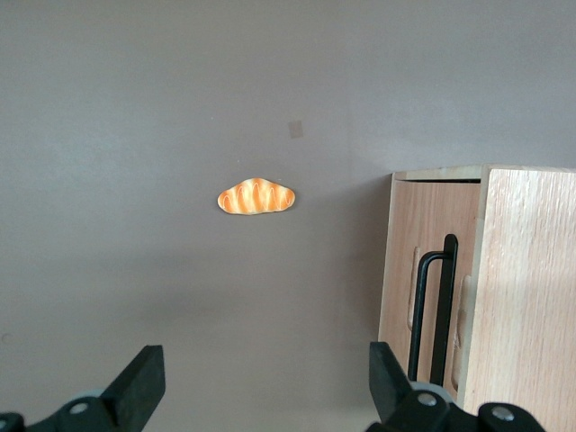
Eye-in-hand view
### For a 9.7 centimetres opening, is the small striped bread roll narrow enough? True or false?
True.

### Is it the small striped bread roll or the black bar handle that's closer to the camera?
The black bar handle.

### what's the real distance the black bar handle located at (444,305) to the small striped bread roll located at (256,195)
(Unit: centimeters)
Approximately 34.4 centimetres.

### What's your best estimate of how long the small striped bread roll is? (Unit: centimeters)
Approximately 13.5 centimetres.

